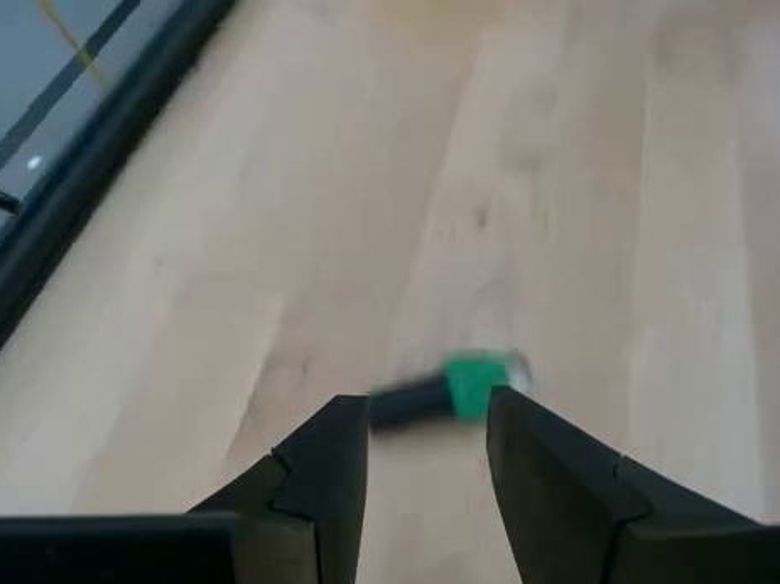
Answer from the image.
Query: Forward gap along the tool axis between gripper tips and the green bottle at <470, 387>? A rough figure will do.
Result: 8cm
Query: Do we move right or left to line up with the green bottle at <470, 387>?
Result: right
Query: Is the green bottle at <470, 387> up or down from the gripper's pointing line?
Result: down
